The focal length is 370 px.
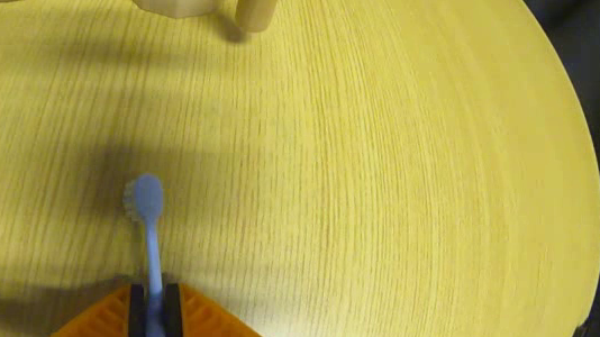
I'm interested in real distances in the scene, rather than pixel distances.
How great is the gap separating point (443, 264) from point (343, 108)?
0.418ft

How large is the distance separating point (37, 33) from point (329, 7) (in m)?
0.209

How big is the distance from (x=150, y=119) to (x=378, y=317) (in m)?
0.174

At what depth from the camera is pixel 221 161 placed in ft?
0.583

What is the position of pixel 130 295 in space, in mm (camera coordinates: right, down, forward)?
(-60, 58, 121)

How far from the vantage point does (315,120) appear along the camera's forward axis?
8.15 inches

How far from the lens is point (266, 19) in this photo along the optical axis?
0.186m

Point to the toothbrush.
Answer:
(151, 283)

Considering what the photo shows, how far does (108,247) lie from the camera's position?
0.143 meters

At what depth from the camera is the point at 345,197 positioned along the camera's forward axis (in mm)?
197

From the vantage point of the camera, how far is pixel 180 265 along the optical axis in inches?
6.02

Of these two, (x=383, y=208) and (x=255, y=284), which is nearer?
(x=255, y=284)

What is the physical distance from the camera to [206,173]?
172 mm

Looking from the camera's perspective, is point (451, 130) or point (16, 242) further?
point (451, 130)

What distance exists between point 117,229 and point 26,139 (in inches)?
2.83

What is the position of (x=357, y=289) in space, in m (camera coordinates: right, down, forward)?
(0.036, 0.071, 0.183)

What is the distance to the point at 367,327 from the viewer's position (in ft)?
0.586

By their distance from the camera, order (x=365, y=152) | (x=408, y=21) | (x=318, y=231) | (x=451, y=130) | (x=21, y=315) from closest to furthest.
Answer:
(x=21, y=315), (x=318, y=231), (x=365, y=152), (x=451, y=130), (x=408, y=21)
